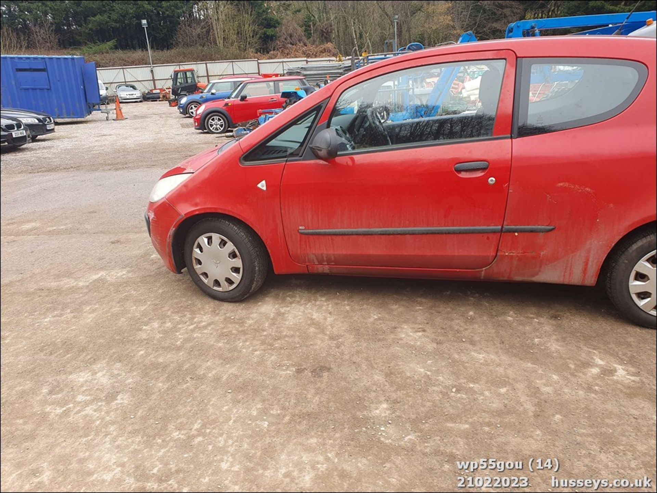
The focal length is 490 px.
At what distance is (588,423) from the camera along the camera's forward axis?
2.04 metres

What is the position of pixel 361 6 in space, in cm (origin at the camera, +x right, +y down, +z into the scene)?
(233, -1692, 3422)

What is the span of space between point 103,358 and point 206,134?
45.3 ft

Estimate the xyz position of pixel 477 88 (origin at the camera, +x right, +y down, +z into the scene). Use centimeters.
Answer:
(91, -96, 297)

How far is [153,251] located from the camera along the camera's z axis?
4820 millimetres

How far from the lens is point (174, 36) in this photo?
16.0 feet

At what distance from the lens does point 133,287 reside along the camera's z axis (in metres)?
3.96

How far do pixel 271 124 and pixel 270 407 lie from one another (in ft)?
6.26

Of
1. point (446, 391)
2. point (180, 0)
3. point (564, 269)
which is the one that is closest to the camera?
point (446, 391)

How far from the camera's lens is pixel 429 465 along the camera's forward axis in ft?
6.39

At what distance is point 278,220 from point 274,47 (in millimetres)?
49067

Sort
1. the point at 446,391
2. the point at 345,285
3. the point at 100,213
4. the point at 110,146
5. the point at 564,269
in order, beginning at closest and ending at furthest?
the point at 446,391, the point at 564,269, the point at 345,285, the point at 100,213, the point at 110,146

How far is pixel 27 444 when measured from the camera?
206 cm

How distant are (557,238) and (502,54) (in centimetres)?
115

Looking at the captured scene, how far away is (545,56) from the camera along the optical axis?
2838 millimetres

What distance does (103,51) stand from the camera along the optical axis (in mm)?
3295

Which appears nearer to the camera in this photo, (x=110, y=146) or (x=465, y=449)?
(x=465, y=449)

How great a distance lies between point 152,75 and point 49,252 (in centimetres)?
3133

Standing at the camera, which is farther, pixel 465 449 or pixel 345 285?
pixel 345 285

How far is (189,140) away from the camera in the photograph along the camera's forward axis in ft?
47.2

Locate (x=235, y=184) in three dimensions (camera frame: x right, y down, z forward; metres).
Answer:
(-0.64, -0.42, 3.33)

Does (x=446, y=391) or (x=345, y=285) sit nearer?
(x=446, y=391)

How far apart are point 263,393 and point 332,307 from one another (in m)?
1.04
